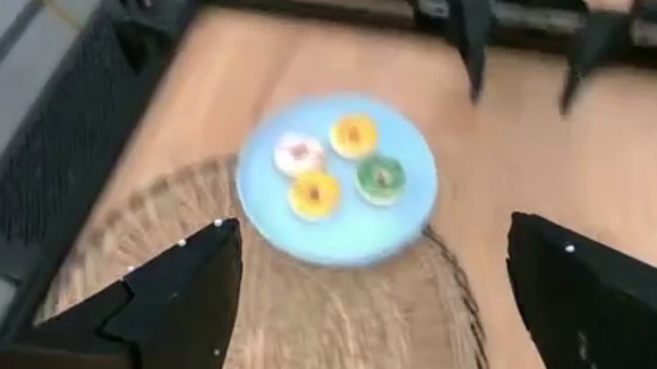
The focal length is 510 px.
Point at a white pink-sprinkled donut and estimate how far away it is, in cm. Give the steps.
Pixel: (299, 155)
Opposite edges: (275, 155), (324, 155)
Span in the image = 324 - 275 = 49 px
Actual span: about 4.8 cm
Depth = focal length * actual span / span in the image = 510 * 4.8 / 49 = 50.0 cm
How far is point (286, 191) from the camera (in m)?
0.472
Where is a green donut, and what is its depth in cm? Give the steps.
Pixel: (379, 171)
Opposite edges: (381, 155), (381, 204)
Span in the image = 204 - 155 = 49 px
Actual span: about 4.6 cm
Depth = focal length * actual span / span in the image = 510 * 4.6 / 49 = 47.9 cm
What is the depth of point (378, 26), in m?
0.593
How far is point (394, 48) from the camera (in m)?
0.576
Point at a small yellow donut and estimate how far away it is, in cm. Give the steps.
Pixel: (313, 196)
Opposite edges: (289, 195), (340, 195)
Span in the image = 340 - 289 = 51 px
Actual span: about 4.5 cm
Depth = focal length * actual span / span in the image = 510 * 4.5 / 51 = 45.0 cm
